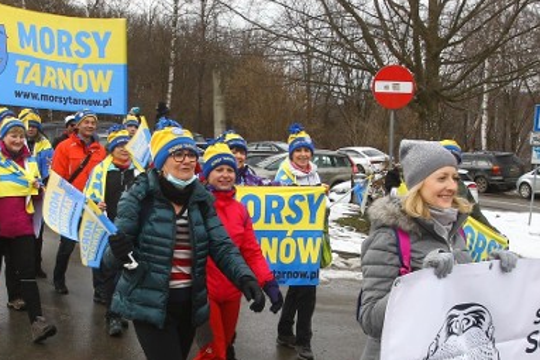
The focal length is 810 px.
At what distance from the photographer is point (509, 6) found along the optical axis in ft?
43.1

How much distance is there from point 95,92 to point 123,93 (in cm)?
40

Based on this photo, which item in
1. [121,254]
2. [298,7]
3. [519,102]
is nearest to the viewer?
[121,254]

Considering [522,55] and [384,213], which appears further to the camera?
[522,55]

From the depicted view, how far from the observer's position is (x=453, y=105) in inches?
592

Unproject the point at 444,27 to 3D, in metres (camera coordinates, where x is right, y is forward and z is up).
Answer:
(2.95, 14.44, 2.56)

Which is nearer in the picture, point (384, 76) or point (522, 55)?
point (384, 76)

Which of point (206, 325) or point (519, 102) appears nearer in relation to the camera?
point (206, 325)

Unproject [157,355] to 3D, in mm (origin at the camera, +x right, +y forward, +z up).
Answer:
(-579, 4066, -900)

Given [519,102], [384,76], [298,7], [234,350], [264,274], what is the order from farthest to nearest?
[519,102] > [298,7] > [384,76] > [234,350] > [264,274]

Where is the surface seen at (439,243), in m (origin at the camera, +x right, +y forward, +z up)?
(0.66, 3.25, -0.25)

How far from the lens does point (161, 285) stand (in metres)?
4.13

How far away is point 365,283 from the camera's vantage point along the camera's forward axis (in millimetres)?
3217

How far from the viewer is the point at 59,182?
6.50 meters

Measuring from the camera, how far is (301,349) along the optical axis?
22.5 ft

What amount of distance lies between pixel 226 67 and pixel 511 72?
29.0 metres

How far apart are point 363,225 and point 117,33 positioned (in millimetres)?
7627

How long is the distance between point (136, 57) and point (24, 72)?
39153 mm

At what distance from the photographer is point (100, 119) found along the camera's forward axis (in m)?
36.7

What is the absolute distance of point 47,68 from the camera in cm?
985

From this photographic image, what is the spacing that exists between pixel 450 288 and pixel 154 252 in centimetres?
171

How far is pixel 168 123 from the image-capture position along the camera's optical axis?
330 inches

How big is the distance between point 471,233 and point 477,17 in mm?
9388
